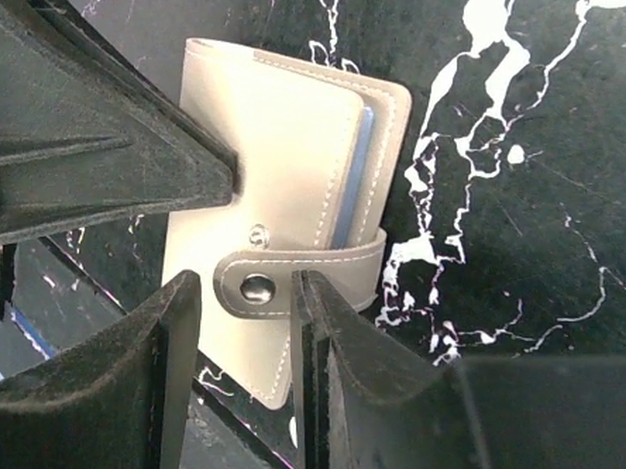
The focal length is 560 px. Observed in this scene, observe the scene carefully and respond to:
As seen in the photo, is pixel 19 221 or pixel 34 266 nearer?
pixel 19 221

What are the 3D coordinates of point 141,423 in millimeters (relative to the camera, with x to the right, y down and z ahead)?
(-22, 24, 71)

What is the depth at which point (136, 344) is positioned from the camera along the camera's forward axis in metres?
0.088

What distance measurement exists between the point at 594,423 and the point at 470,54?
12.6cm

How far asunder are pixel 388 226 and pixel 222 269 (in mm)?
52

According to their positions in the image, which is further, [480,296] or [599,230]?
[480,296]

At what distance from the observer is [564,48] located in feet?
0.430

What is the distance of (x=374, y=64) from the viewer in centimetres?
15.9

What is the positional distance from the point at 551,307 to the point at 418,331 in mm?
40

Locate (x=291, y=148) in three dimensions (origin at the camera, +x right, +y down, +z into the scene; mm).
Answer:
(-6, -25, 158)

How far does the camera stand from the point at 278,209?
6.55 inches

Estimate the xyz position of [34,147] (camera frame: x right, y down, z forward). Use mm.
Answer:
(-74, -23, 141)

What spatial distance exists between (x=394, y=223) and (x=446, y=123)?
0.109 feet

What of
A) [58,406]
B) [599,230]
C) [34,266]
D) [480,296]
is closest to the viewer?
[58,406]

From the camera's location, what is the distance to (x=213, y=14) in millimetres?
189

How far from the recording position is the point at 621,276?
0.136m

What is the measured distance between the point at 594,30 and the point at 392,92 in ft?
0.163

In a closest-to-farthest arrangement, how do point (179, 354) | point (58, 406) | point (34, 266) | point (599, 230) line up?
1. point (58, 406)
2. point (179, 354)
3. point (599, 230)
4. point (34, 266)

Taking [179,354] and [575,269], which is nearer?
[179,354]

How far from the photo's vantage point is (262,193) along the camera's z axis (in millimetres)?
169

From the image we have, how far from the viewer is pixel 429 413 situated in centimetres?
3.9

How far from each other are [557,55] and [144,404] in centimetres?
11.9

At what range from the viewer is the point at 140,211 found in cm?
16.0
